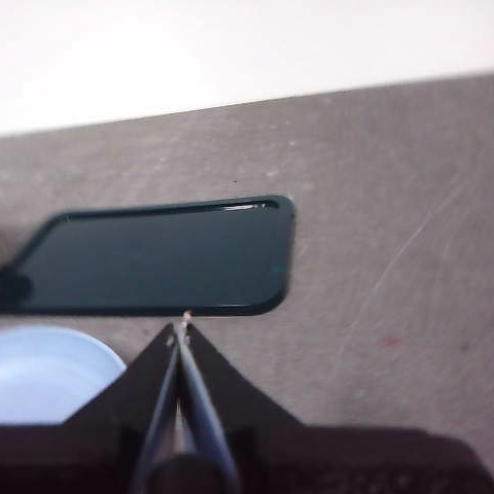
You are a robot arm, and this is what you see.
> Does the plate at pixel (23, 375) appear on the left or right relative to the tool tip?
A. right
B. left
B
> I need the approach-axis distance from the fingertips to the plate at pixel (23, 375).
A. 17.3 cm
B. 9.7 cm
A
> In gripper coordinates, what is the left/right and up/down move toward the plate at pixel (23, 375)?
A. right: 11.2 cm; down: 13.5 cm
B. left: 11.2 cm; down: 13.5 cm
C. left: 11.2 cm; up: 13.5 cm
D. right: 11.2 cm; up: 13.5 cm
B
